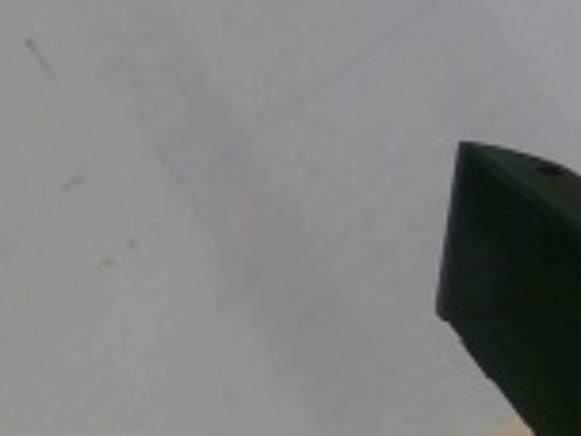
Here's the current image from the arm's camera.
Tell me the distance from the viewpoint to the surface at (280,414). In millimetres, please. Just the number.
271
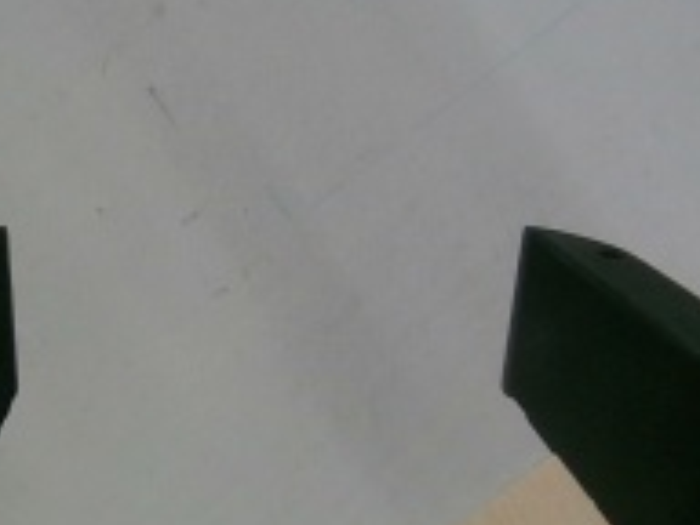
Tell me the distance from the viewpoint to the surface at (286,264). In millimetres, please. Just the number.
272
